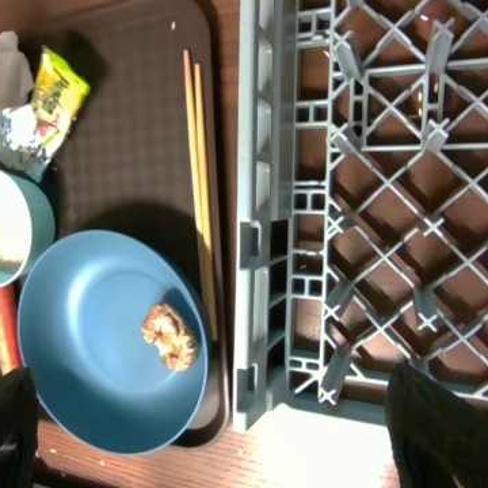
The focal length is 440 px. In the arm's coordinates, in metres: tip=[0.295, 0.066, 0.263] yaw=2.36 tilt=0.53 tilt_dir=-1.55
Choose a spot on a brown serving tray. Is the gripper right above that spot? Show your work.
Brown serving tray: at (115, 183)
Spot straight below the gripper: (350, 264)
Error right in the image ≈ -0.219 m
Error up in the image ≈ 0.066 m
Image right, in the arm's axes = (cos(yaw), sin(yaw)) = (cos(2.36), sin(2.36)) = (-0.710, 0.704)
Image up, in the arm's axes = (-sin(yaw), cos(yaw)) = (-0.704, -0.710)
Move = error right × image right + error up × image up = -0.219 × (-0.710, 0.704) + 0.066 × (-0.704, -0.710) = (0.109, -0.201) m
Goal = tip + move = (0.295, 0.066) + (0.109, -0.201) = (0.404, -0.135) m
Distance to move = √(0.109² + (-0.201)²) = 0.229 m
Lined up (within 0.02 m)? 0.229 ≥ 0.02, so no
